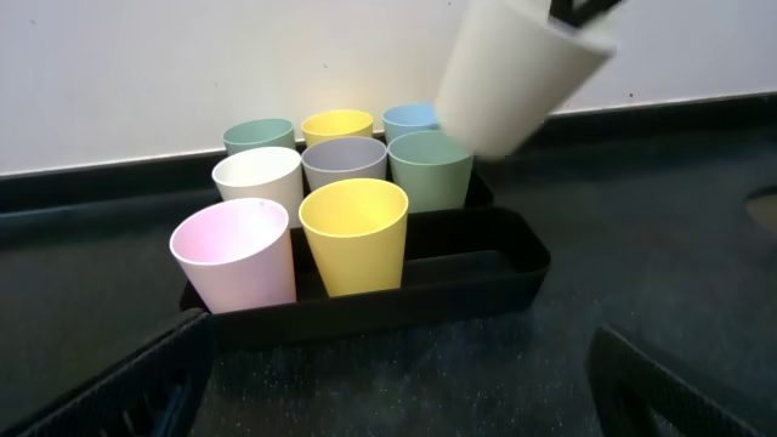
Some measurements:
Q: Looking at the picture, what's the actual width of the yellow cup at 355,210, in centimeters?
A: 6.5 cm
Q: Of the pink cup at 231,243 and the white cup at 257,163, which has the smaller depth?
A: the pink cup
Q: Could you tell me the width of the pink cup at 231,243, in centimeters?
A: 6.8 cm
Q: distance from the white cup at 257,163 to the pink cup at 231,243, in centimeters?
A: 10.9 cm
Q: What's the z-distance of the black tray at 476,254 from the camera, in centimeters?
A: 35.4 cm
